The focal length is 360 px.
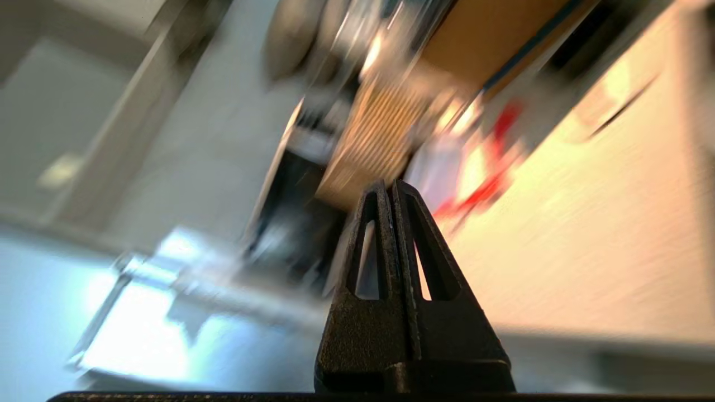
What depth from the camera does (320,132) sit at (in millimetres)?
1141

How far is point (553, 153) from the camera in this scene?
1.362ft

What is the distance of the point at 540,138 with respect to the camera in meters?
0.444
